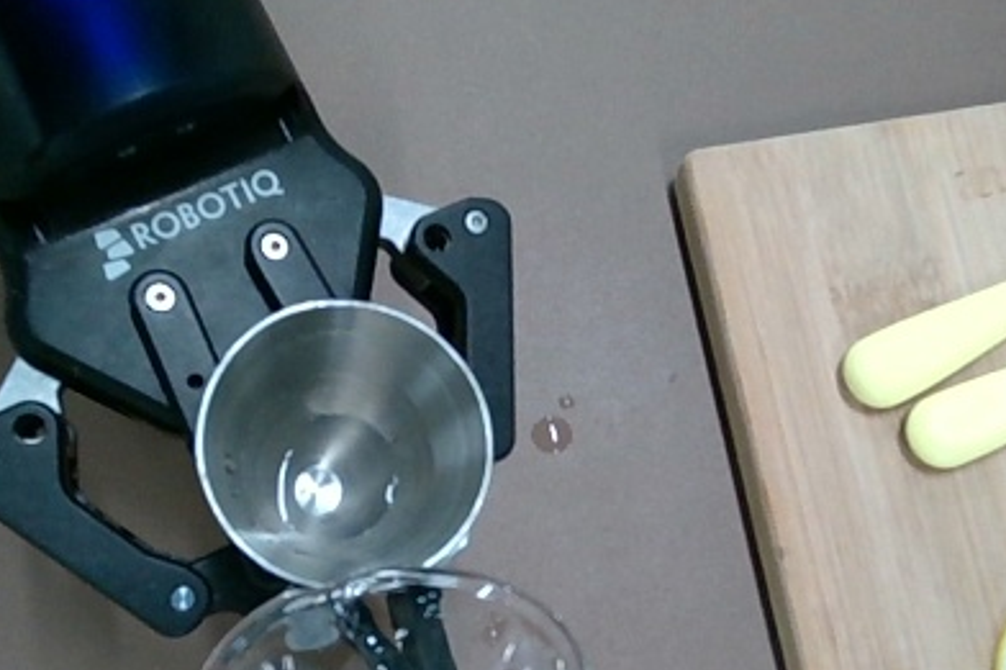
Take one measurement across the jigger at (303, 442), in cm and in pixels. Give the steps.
True size ≈ 4.5 cm
Edge pixels: (196, 442), (491, 442)
Apparent size = 491 − 196 = 295 px
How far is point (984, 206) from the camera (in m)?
0.306
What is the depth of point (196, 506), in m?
0.296
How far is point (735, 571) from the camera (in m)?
0.301
